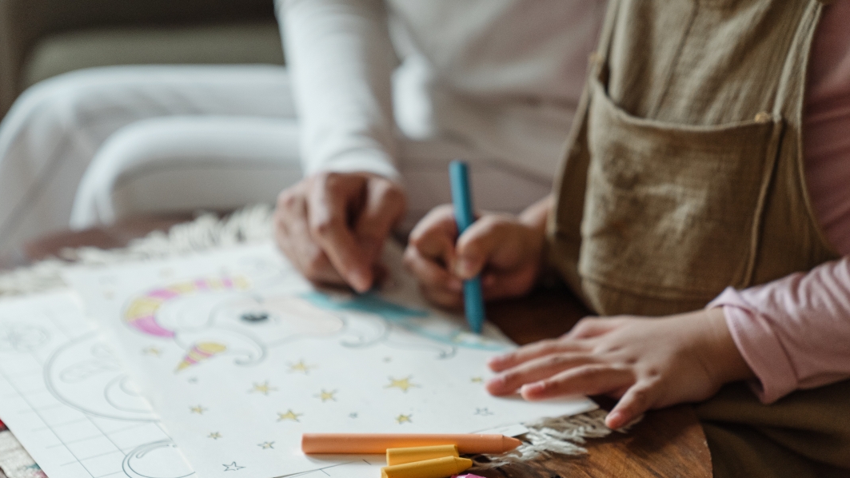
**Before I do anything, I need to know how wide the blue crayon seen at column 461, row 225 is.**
1.0 cm

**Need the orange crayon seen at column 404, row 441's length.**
9.4 cm

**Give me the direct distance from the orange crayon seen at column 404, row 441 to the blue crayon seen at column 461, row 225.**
18.0 cm

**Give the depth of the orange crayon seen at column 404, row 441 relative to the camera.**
54.7 cm

